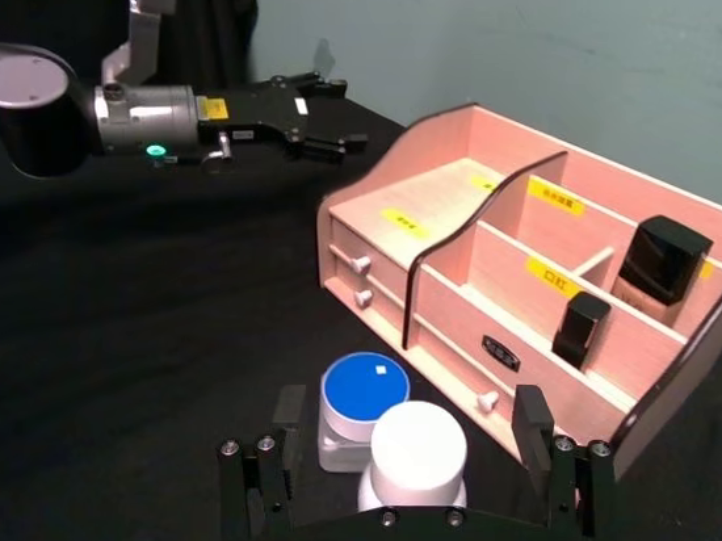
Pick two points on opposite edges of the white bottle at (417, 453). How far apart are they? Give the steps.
Real size ~ 3.4 cm
Opposite edges: (372, 453), (466, 453)
Size in pixels = 466 - 372 = 94 px
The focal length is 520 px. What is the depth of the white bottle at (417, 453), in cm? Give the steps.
Distance = focal length * real size / size in pixels = 520 * 3.4 / 94 = 18.8 cm
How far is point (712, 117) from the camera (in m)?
0.47
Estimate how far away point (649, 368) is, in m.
0.31
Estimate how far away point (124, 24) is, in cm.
92.6
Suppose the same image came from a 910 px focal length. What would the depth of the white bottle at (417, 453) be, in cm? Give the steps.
Distance = focal length * real size / size in pixels = 910 * 3.4 / 94 = 32.9 cm
